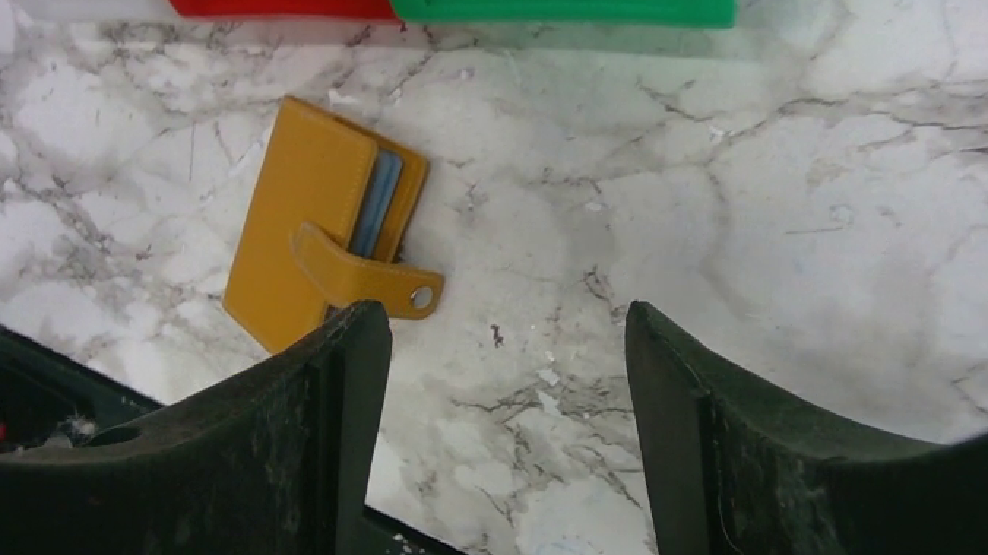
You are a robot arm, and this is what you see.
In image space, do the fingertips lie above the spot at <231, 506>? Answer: Yes
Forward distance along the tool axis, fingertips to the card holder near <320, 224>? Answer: Roughly 3 inches
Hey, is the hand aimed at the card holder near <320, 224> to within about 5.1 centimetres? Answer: No
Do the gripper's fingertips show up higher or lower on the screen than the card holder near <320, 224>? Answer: Lower
